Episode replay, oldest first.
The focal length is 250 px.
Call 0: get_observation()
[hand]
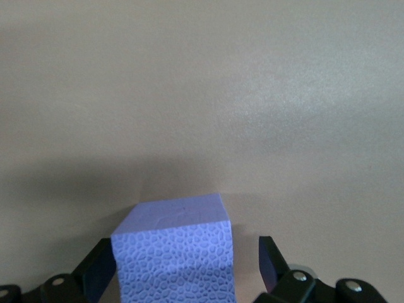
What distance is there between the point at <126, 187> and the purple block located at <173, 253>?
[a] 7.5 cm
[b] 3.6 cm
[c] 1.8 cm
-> a
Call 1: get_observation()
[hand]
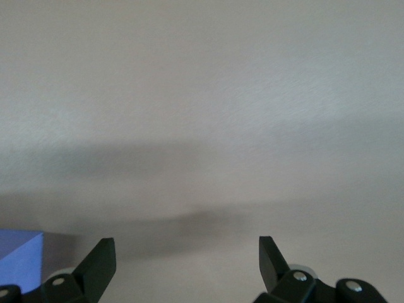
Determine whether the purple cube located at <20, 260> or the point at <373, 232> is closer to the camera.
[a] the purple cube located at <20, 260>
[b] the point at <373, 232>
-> a
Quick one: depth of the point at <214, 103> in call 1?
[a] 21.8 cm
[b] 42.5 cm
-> a
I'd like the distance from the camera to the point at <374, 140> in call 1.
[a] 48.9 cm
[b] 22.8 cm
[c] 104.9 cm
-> b
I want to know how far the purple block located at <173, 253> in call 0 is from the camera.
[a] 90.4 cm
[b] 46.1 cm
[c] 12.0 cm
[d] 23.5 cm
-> c
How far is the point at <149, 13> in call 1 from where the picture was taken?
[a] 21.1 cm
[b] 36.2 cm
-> a
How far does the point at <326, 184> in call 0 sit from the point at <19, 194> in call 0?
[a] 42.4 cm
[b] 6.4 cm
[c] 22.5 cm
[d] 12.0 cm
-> c
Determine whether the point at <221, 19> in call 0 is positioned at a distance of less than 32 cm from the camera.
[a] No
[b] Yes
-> b
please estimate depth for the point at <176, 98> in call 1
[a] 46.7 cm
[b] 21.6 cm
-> b
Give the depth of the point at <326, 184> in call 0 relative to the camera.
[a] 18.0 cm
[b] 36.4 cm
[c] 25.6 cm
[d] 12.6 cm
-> a
